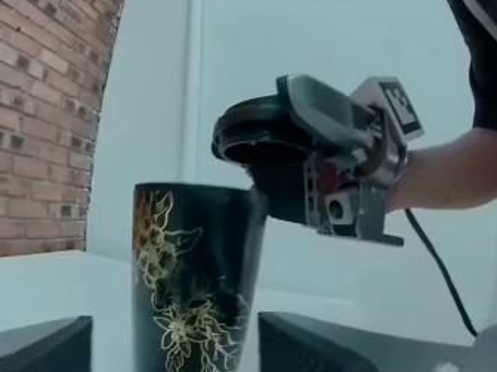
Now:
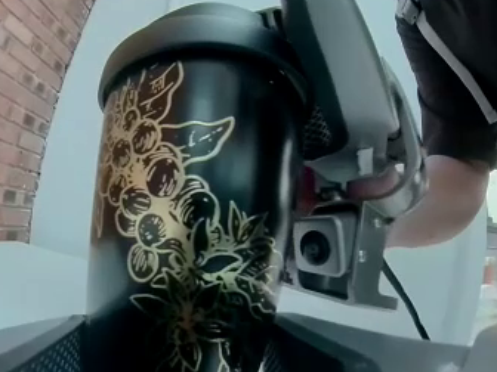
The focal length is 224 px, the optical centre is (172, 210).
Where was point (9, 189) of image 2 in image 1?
[65, 205]
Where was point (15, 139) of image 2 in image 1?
[66, 160]
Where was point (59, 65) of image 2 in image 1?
[97, 87]
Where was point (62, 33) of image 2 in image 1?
[95, 56]
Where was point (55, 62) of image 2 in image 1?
[92, 85]
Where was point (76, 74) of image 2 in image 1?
[112, 93]
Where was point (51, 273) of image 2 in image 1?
[107, 279]
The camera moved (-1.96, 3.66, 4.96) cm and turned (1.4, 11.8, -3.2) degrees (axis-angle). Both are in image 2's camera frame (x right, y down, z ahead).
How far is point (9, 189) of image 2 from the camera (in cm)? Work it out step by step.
In image 1: (65, 205)
Lens distortion: too large to triangulate
Depth by eye ≈ 57.5 cm
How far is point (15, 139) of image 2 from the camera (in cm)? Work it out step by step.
In image 1: (66, 160)
Lens distortion: too large to triangulate
Depth by eye ≈ 56.7 cm
